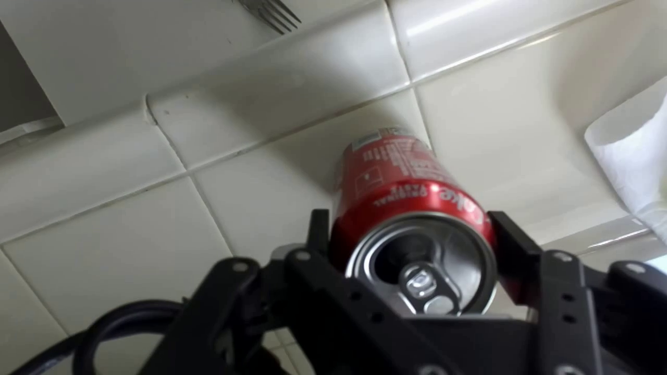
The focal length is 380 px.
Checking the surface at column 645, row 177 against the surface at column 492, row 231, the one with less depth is the surface at column 492, row 231.
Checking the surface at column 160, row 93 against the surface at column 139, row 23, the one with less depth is the surface at column 160, row 93.
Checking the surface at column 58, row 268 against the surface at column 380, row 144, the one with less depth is the surface at column 380, row 144.
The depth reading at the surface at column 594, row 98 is 23.1 centimetres.
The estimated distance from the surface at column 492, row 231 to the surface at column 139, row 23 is 31.2 centimetres.
